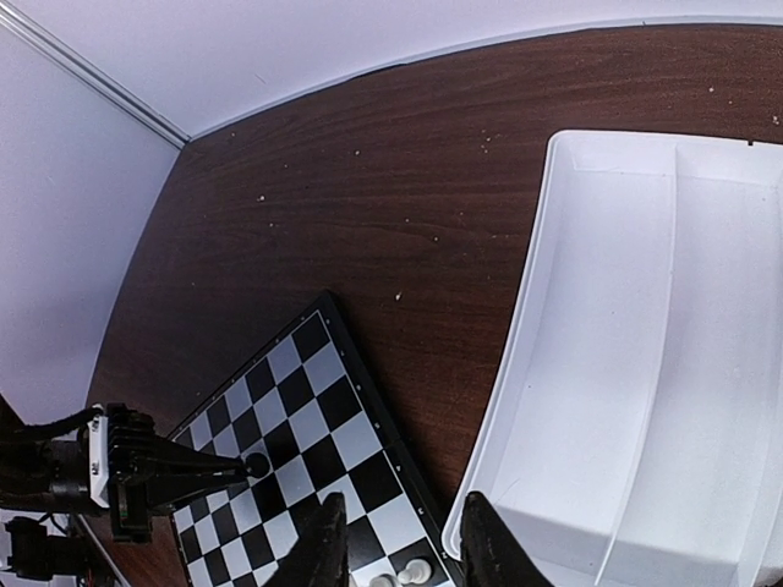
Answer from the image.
Should you shift left or right to be lined up with the white tray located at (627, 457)? right
what's the forward distance to the white tray from the fingertips along the gripper's pointing direction
I need it in millimeters. about 78 mm
